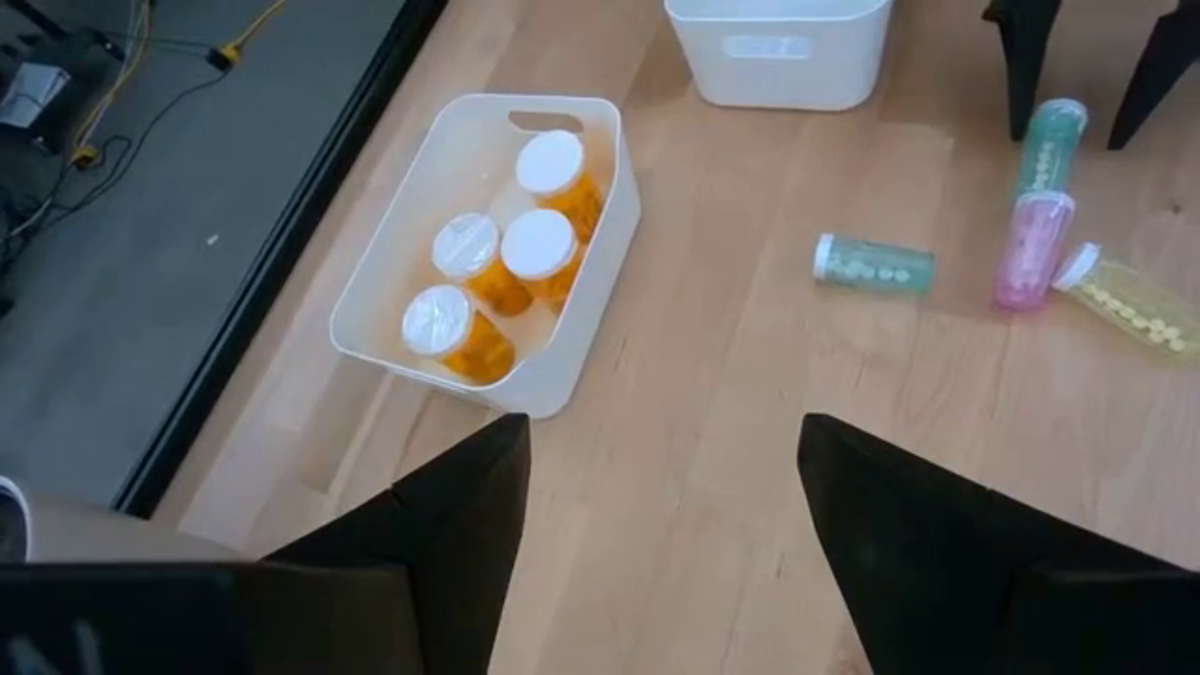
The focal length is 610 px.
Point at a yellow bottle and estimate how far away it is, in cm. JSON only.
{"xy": [555, 179], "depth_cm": 37.8}
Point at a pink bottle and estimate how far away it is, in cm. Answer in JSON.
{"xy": [1043, 214], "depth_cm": 32.5}
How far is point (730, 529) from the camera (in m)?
0.334
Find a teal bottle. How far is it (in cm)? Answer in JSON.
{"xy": [855, 263], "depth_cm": 35.5}
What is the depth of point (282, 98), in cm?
222.4
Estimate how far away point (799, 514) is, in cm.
32.6
